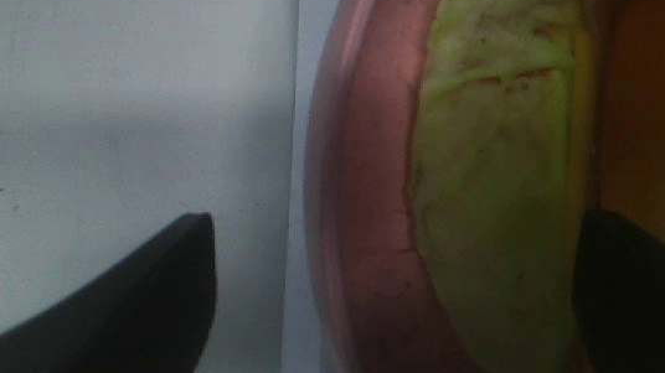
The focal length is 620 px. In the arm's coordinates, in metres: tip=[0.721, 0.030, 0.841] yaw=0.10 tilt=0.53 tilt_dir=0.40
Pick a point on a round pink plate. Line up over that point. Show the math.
Round pink plate: pixel (374, 233)
Spot straight below the gripper: (249, 139)
Offset right in the picture: about 0.011 m
Offset up in the picture: about -0.009 m
Picture right, in the arm's axes = (cos(yaw), sin(yaw)) = (cos(0.10), sin(0.10)) = (0.995, 0.100)
Picture up, in the arm's axes = (-sin(yaw), cos(yaw)) = (-0.100, 0.995)
Move = offset right * picture right + offset up * picture up = 0.011 * (0.995, 0.100) + (-0.009) * (-0.100, 0.995) = (0.012, -0.008) m
New position = tip + move = (0.721, 0.030) + (0.012, -0.008) = (0.733, 0.022) m
Distance to move = sqrt(0.012^2 + (-0.008)^2) = 0.014 m
Lined up already (within 0.02 m)? 0.014 < 0.02, so yes
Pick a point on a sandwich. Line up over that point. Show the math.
Sandwich: pixel (521, 122)
Spot straight below the gripper: (249, 139)
Offset right in the picture: about 0.052 m
Offset up in the picture: about 0.015 m
Picture right, in the arm's axes = (cos(yaw), sin(yaw)) = (cos(0.10), sin(0.10)) = (0.995, 0.100)
Picture up, in the arm's axes = (-sin(yaw), cos(yaw)) = (-0.100, 0.995)
Move = offset right * picture right + offset up * picture up = 0.052 * (0.995, 0.100) + 0.015 * (-0.100, 0.995) = (0.050, 0.020) m
New position = tip + move = (0.721, 0.030) + (0.050, 0.020) = (0.771, 0.050) m
Distance to move = sqrt(0.050^2 + 0.020^2) = 0.054 m
Lined up already (within 0.02 m)? 0.054 >= 0.02, so no
